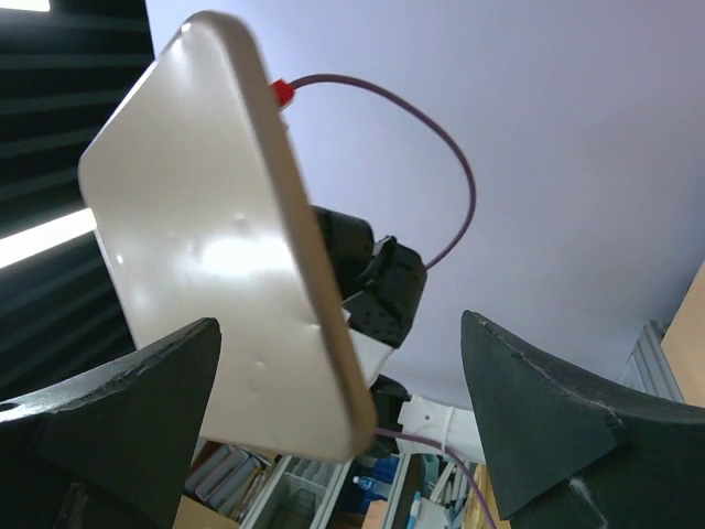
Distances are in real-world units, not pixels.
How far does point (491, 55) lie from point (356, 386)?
23.00 inches

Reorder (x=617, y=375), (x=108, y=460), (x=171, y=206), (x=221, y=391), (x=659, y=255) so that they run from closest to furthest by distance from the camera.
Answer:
1. (x=108, y=460)
2. (x=171, y=206)
3. (x=221, y=391)
4. (x=659, y=255)
5. (x=617, y=375)

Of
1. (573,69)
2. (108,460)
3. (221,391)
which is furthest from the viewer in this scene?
(573,69)

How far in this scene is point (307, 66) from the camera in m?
0.70

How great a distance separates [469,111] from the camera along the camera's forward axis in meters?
0.65

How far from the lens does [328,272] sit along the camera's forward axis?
0.17 meters

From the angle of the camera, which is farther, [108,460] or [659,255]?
[659,255]

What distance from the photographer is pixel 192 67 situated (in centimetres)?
16.6

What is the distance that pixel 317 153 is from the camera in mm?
767

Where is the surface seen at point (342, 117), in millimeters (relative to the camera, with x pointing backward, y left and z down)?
(-720, 21, -249)

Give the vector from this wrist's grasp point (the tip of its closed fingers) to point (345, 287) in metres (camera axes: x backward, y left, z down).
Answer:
(-0.259, 0.003, -0.001)

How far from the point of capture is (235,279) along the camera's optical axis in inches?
7.39

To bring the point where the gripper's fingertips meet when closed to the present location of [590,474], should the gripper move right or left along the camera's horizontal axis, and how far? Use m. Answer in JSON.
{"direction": "right", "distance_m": 0.042}

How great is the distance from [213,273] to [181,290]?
38 millimetres

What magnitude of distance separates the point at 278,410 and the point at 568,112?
0.59m

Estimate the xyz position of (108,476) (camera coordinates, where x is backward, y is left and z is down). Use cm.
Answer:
(-8.1, 4.7, 3.9)

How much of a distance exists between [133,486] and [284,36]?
73.5cm

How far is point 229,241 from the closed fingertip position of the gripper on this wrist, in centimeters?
6.5

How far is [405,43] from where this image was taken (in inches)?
24.93

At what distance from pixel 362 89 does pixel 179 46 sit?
1.840ft

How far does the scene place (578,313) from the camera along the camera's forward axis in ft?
2.41

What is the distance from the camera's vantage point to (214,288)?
0.20m

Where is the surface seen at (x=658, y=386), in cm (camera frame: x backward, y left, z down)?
(-61.2, -43.2, 16.8)

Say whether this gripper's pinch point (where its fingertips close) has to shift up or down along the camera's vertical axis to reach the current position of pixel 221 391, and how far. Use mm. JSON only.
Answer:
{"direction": "down", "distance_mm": 46}

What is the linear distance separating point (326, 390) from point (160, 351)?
0.247 feet

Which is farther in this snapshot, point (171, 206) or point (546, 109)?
point (546, 109)

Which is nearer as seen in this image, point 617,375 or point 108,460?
point 108,460
